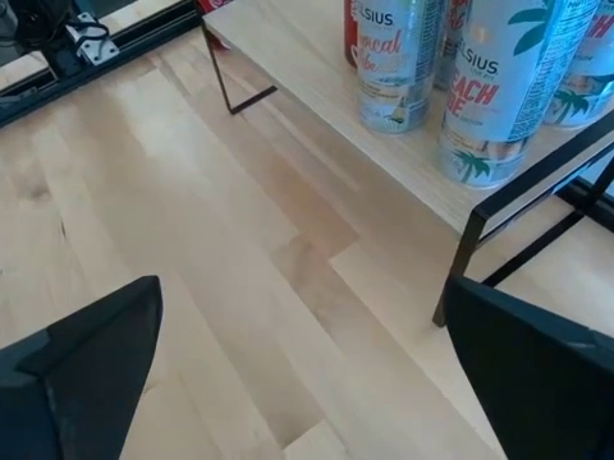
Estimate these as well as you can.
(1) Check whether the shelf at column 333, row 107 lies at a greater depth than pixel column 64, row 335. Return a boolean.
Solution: True
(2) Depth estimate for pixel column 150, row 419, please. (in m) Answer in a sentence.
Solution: In camera coordinates, pixel column 150, row 419 has a depth of 0.375 meters.
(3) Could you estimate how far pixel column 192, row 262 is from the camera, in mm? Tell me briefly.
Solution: Pixel column 192, row 262 is at a depth of 466 millimeters.
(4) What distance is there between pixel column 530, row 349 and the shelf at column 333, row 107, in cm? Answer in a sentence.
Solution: A string stretched from pixel column 530, row 349 to the shelf at column 333, row 107 would measure 31.3 centimeters.
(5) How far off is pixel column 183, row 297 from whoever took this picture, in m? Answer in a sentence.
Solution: The z-distance from the camera to pixel column 183, row 297 is 0.443 meters.
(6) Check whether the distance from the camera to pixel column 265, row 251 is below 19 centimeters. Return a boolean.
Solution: False
